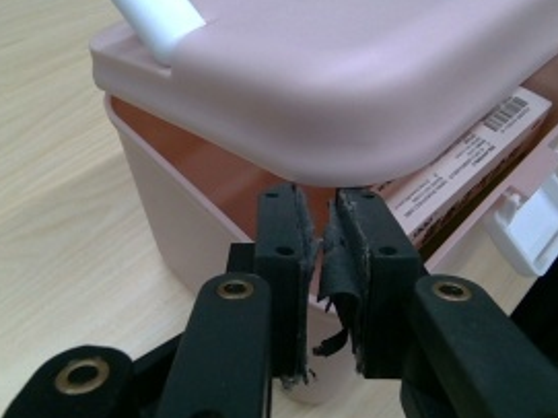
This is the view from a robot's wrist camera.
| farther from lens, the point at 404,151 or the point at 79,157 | The point at 79,157 |
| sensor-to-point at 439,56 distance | 4.8 inches |
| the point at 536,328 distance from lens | 14.1 inches |
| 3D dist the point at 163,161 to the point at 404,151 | 4.1 inches |
